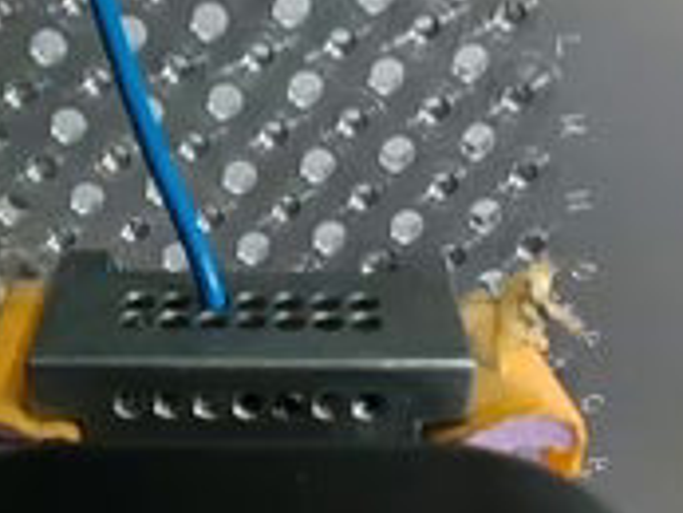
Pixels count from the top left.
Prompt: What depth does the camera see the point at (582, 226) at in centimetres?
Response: 30.8 centimetres

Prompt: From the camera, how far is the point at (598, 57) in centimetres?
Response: 28.9 centimetres

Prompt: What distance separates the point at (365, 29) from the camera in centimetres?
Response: 28.4 centimetres

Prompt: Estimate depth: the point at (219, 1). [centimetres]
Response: 28.1 centimetres

